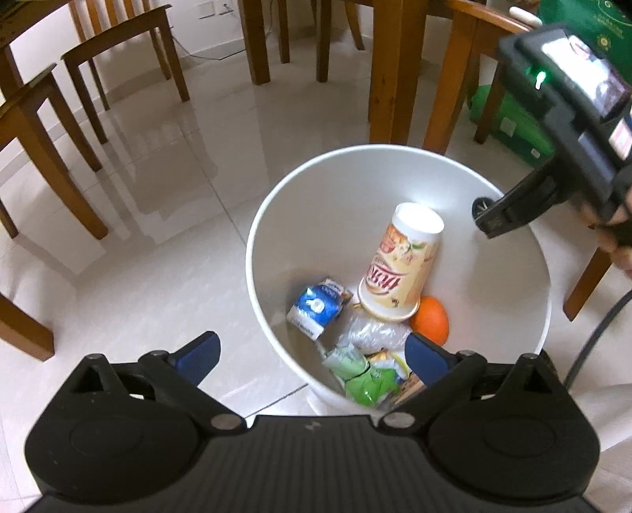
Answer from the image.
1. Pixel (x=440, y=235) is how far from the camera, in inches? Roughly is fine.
The depth is 10 inches.
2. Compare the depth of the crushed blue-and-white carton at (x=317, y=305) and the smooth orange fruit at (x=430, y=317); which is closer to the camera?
The nearer one is the crushed blue-and-white carton.
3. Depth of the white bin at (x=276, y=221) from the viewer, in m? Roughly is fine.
Around 0.25 meters.
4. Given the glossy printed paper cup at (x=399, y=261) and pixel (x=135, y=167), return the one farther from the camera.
It's pixel (x=135, y=167).
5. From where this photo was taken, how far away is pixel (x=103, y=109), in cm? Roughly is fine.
Approximately 96 centimeters.
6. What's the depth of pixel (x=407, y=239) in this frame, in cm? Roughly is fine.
Its depth is about 26 centimeters.
